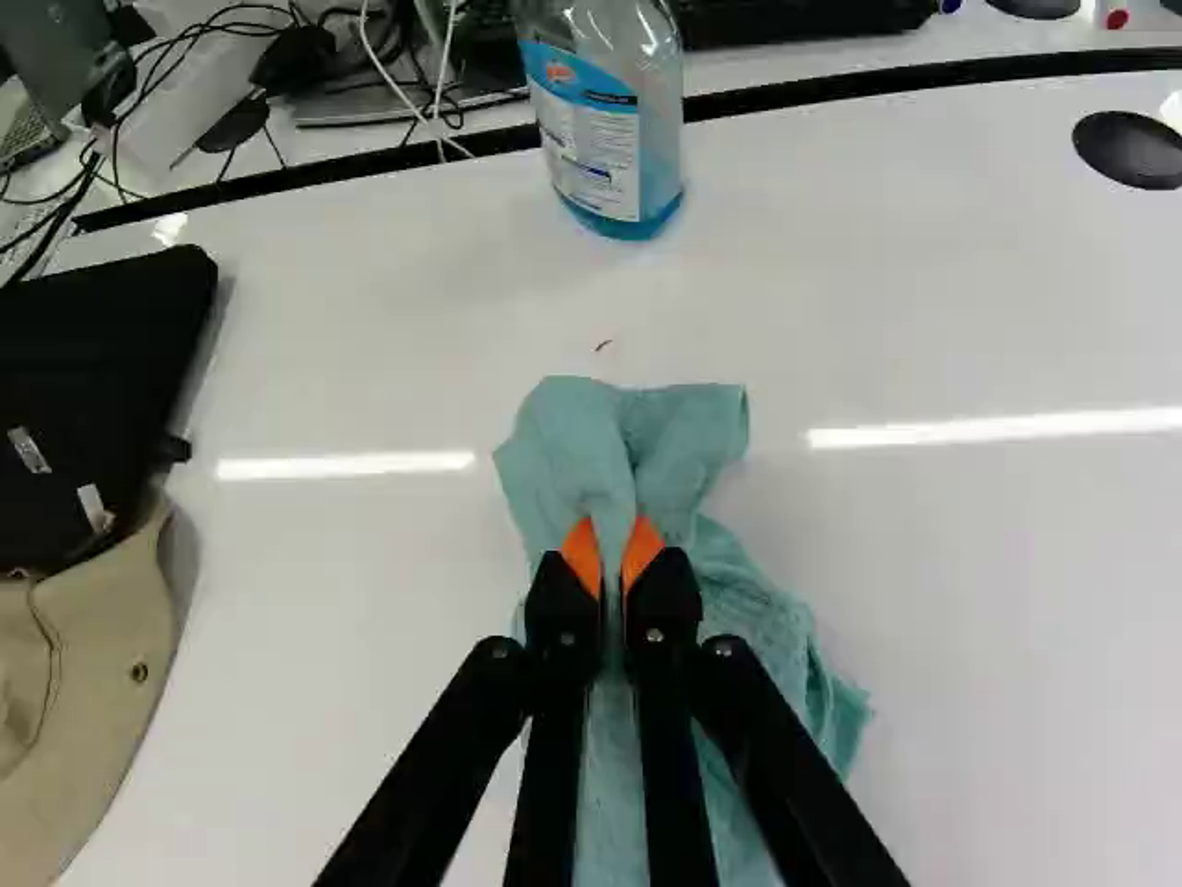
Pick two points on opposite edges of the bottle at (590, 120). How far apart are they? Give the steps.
True size: about 9.7 cm
Edges: (538, 120), (682, 120)
Size in the image = 682 - 538 = 144 px
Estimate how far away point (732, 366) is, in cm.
29.5
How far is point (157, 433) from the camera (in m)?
0.315
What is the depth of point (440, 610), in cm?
26.1
